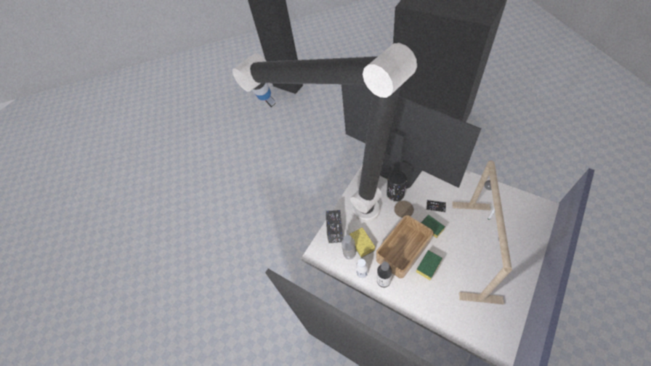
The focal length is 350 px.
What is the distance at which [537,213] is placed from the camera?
1.514 meters

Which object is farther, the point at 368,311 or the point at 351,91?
the point at 368,311

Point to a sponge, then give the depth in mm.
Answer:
(362, 242), 1483 mm

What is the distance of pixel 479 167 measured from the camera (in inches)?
107.79

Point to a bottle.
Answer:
[383,274]

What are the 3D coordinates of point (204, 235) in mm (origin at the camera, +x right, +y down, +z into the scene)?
(-926, 403, 2662)

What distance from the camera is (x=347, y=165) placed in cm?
289.1

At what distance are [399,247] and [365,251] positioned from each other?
6.07 inches

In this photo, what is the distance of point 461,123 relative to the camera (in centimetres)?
126.1

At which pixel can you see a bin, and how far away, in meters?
(404, 245), 1.494 meters

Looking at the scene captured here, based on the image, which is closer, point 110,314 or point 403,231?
point 403,231

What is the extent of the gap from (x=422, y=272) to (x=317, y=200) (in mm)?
1433

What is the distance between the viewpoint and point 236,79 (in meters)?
1.267

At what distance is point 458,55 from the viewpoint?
2291 millimetres

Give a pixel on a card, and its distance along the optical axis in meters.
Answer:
[436,205], 1.587 meters

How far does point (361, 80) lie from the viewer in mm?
925

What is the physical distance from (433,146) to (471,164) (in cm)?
149.8

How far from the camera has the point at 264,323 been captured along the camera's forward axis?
7.372 ft

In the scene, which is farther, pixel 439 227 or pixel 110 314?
pixel 110 314

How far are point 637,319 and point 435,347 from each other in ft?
3.881

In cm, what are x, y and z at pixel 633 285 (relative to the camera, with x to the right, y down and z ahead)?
(189.1, 63.0, 213.3)
